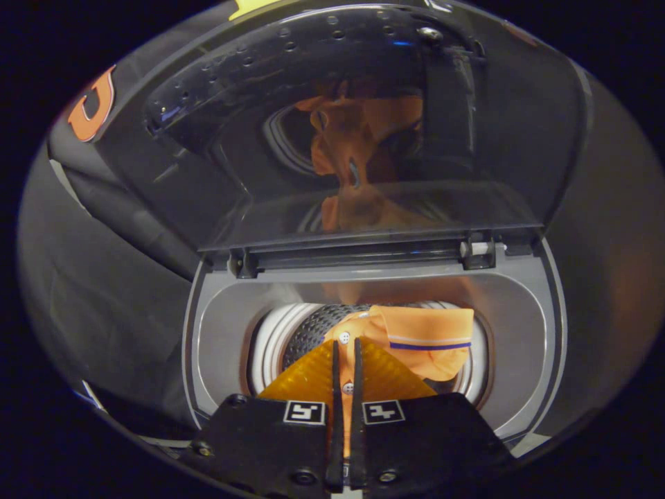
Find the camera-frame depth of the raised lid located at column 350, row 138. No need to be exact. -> around 108 mm
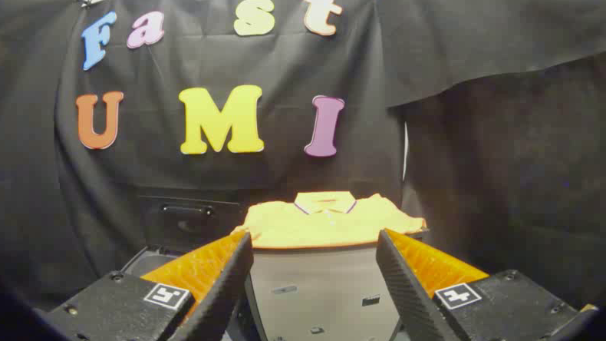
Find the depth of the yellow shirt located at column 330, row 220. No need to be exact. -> around 571 mm
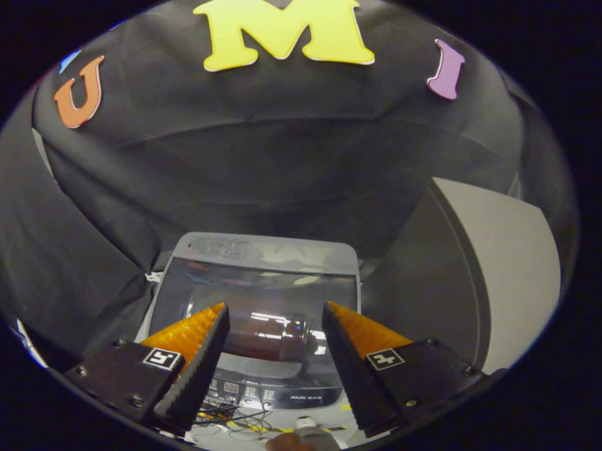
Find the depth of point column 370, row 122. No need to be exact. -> around 255 mm
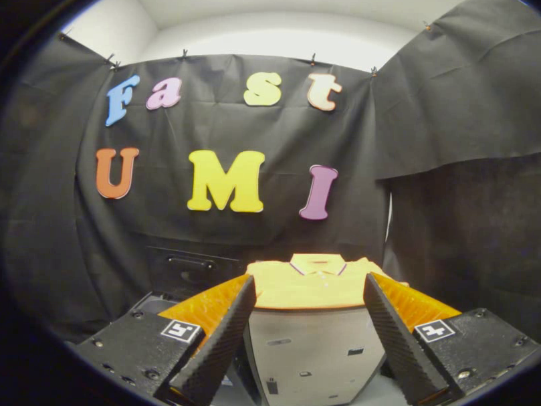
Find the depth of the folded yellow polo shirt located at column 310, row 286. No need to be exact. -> around 478 mm
